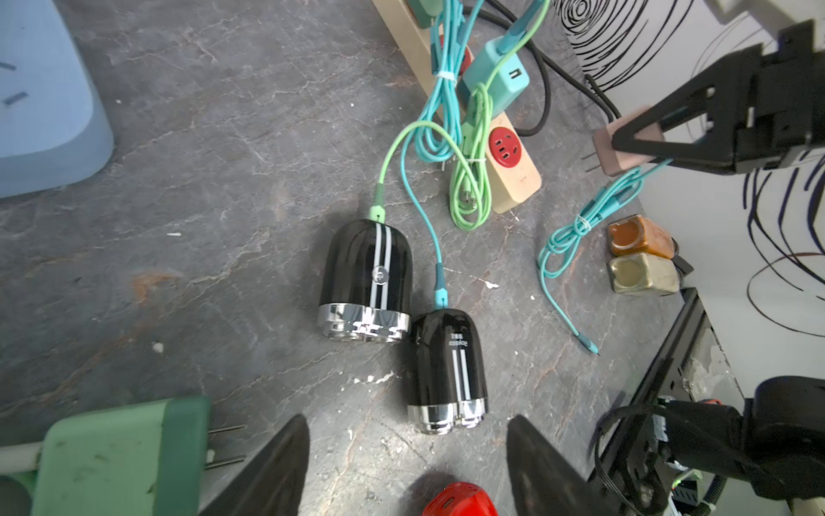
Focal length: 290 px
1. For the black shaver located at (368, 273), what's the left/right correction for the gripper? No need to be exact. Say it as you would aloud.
one inch to the left
